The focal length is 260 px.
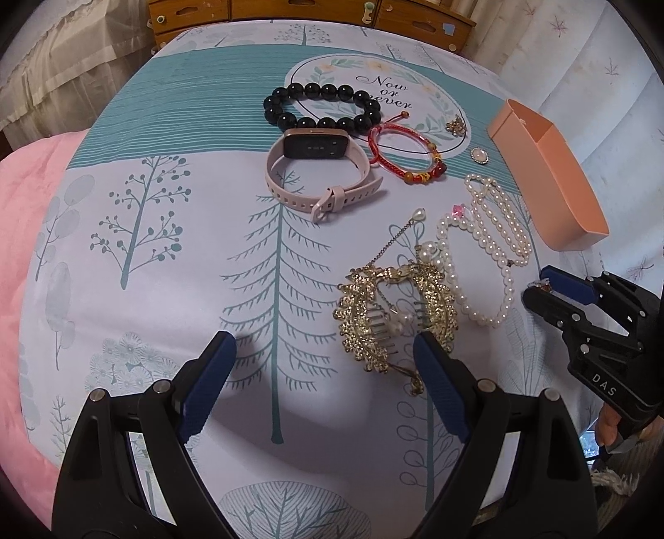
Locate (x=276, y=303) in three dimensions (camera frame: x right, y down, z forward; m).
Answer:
(-0.026, 0.023, 0.133)

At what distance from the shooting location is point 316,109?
0.196 m

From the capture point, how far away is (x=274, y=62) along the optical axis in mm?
226

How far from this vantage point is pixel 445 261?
153mm

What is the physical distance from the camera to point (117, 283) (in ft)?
0.400

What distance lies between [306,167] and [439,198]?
0.330ft

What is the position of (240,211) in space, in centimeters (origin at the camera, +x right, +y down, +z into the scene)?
(-5.3, -3.0, 14.9)

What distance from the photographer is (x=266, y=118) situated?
176 mm

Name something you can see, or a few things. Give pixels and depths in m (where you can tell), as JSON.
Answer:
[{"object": "pink blanket", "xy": [29, 187]}, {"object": "gold hair comb", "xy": [394, 315], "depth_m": 0.138}]

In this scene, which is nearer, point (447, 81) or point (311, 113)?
point (311, 113)

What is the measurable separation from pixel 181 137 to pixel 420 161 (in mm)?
198

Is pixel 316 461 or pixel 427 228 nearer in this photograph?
pixel 316 461

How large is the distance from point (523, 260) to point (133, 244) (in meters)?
0.290

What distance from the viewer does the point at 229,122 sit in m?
0.180

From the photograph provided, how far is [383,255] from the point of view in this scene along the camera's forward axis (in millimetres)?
150

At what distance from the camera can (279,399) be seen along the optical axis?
11.5 centimetres

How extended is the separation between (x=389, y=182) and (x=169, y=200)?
6.11 inches

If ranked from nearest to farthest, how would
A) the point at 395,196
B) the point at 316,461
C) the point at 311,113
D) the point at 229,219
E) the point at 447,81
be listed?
the point at 316,461, the point at 229,219, the point at 395,196, the point at 311,113, the point at 447,81
